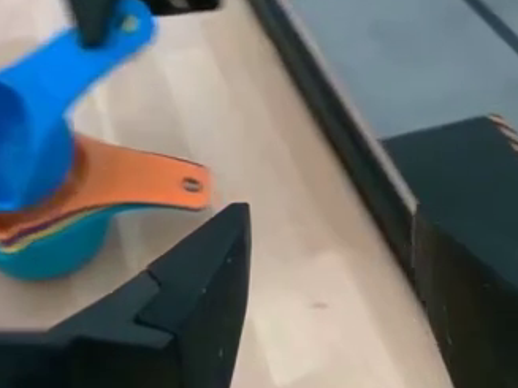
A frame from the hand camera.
Which should a helper touch first if told to work through the objects from right to left in this photo, the handle at (119, 29) or the blue measuring cup at (5, 144)?
(1) the handle
(2) the blue measuring cup
(1)
Would moving the blue measuring cup at (5, 144) leftward in the camera view bring it horizontally closer to the handle at (119, 29)?
(1) no
(2) yes
(1)
Turn the image upside down: which of the handle at (119, 29) or the blue measuring cup at (5, 144) would now appear lower?
(1) the handle
(2) the blue measuring cup
(1)
If a scanner read this picture from top to bottom, which of the blue measuring cup at (5, 144) or the handle at (119, 29) would get scanned last?
(1) the blue measuring cup
(2) the handle
(1)
